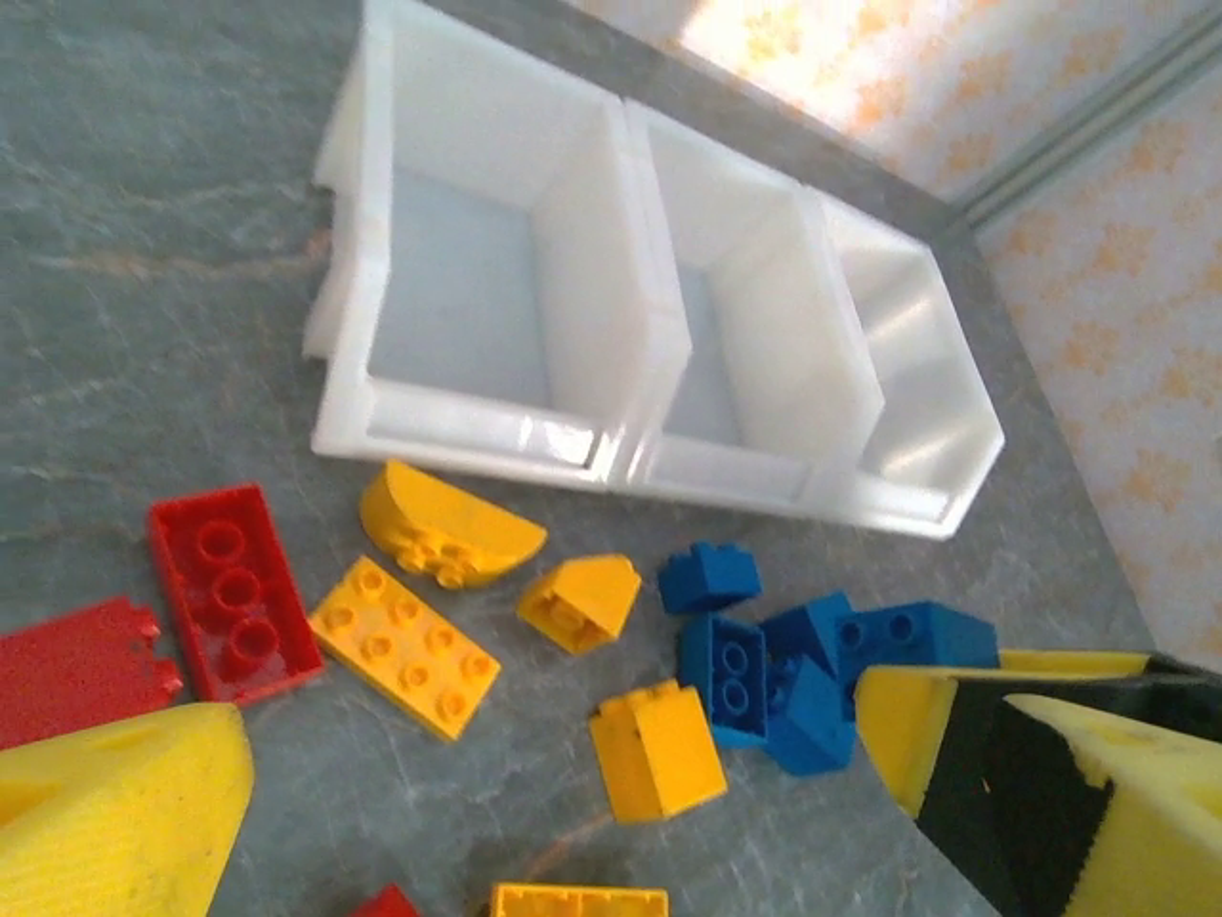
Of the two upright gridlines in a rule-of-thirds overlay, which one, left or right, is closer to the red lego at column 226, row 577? left
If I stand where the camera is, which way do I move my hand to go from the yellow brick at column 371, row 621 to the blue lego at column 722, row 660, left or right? right
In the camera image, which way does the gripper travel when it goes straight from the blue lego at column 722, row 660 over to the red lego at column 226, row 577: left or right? left
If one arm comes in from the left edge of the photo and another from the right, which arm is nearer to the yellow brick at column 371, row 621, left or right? left
